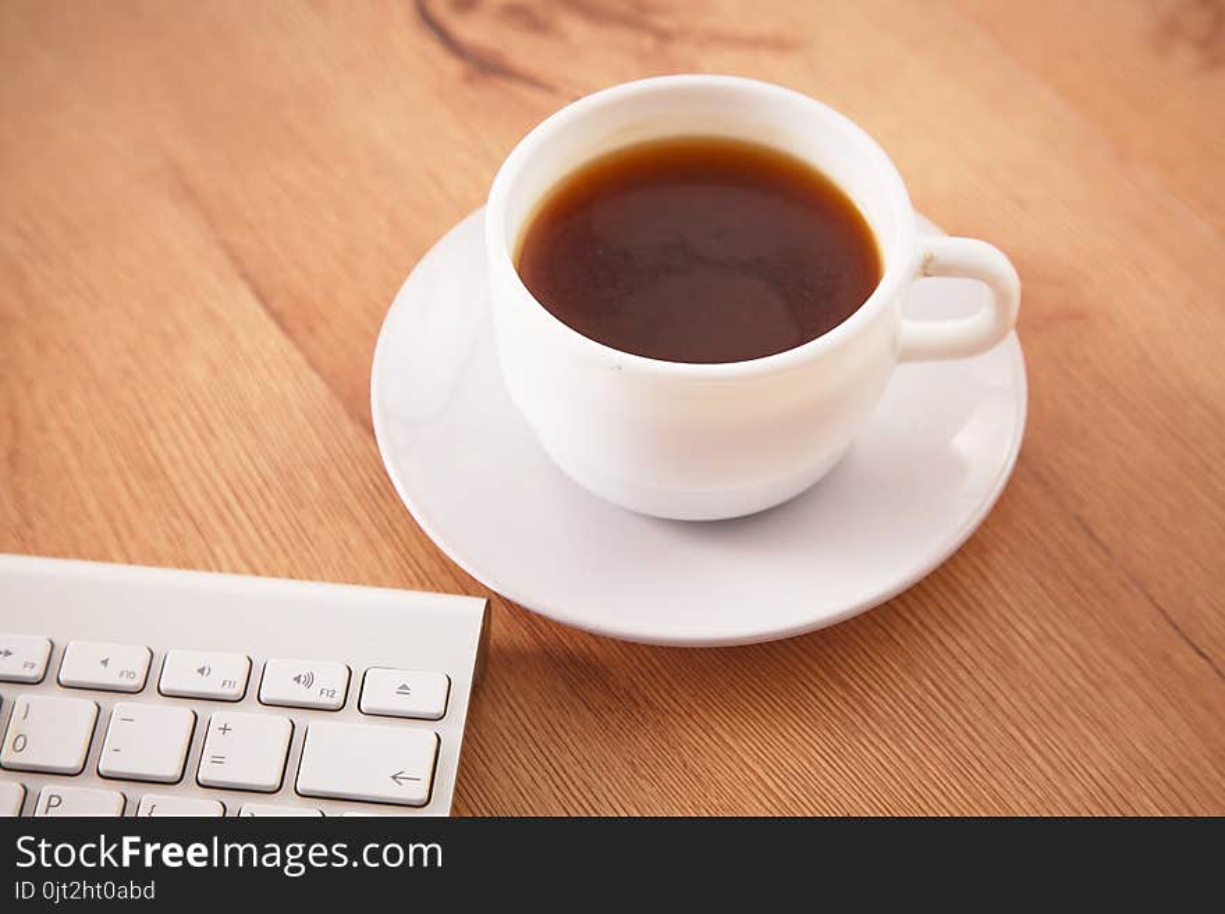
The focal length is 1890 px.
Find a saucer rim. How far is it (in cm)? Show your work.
Location: (727, 635)
Endpoints: (387, 473), (977, 523)
Size in pixels = √((977 − 387)² + (523 − 473)²) = 592 px
True size ≈ 12.3 cm
Depth = focal length × true size / size in pixels = 1890 × 12.3 / 592 = 39.3 cm
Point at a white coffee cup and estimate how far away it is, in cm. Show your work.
Location: (737, 401)
Endpoints: (499, 359), (1004, 259)
Size in pixels = √((1004 − 499)² + (359 − 259)²) = 515 px
True size ≈ 10.5 cm
Depth = focal length × true size / size in pixels = 1890 × 10.5 / 515 = 38.5 cm
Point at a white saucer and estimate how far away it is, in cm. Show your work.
Location: (654, 557)
Endpoints: (382, 451), (983, 512)
Size in pixels = √((983 − 382)² + (512 − 451)²) = 604 px
True size ≈ 13.0 cm
Depth = focal length × true size / size in pixels = 1890 × 13.0 / 604 = 40.7 cm
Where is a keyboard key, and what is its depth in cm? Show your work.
Location: (368, 763)
Endpoints: (302, 760), (433, 767)
Size in pixels = √((433 − 302)² + (767 − 760)²) = 131 px
True size ≈ 2.5 cm
Depth = focal length × true size / size in pixels = 1890 × 2.5 / 131 = 36.1 cm
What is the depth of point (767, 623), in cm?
38.5
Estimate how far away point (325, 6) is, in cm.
51.9
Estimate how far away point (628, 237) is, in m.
0.414
